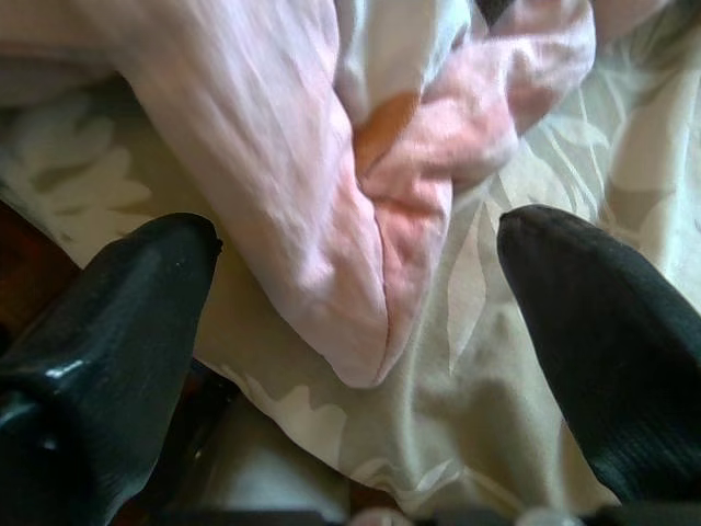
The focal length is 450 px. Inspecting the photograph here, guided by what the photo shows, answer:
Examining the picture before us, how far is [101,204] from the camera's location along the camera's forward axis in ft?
0.457

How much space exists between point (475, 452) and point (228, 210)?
0.391 feet

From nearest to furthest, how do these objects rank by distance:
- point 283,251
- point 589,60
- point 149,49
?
point 149,49, point 283,251, point 589,60

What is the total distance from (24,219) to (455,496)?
0.186 metres

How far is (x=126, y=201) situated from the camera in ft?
0.449

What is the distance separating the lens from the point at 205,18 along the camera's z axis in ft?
0.207

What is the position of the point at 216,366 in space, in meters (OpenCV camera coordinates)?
(-0.049, 0.040, 0.164)

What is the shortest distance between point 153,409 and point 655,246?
16.8 cm

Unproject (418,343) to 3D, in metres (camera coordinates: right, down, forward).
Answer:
(0.023, 0.027, 0.141)

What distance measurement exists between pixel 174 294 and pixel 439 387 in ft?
0.320

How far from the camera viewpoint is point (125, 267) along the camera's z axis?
0.069m

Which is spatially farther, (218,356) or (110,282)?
(218,356)

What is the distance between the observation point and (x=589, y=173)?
159 mm

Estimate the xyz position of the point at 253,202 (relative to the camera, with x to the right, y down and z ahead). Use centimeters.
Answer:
(-1.7, -1.1, 8.1)

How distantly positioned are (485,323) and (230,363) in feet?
0.300

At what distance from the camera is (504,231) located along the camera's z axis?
0.104m

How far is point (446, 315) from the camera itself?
0.464ft

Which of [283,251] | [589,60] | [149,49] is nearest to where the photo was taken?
[149,49]

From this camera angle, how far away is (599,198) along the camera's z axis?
0.525ft

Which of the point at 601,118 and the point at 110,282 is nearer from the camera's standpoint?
the point at 110,282

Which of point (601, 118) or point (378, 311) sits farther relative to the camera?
point (601, 118)

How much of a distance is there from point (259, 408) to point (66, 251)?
0.307 ft

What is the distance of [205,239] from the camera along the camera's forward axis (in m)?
0.095
